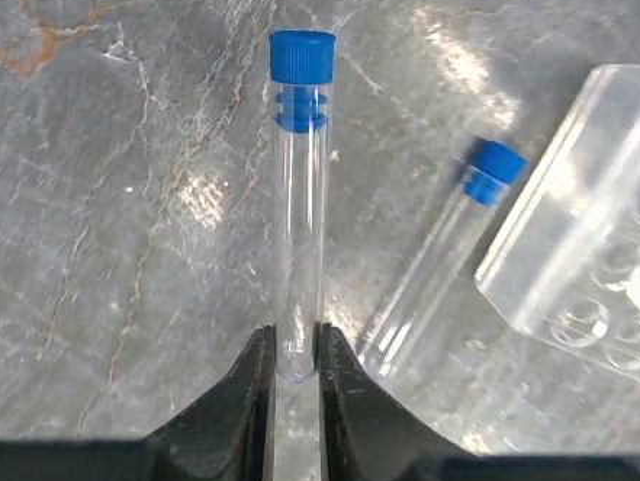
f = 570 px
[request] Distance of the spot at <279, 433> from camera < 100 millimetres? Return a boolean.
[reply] False
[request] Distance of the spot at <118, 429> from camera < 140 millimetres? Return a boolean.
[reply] False
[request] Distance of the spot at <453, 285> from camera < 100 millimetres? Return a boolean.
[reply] False
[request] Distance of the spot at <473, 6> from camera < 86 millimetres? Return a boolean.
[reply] False
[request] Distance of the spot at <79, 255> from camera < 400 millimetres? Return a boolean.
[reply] True
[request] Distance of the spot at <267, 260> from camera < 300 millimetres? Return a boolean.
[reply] True
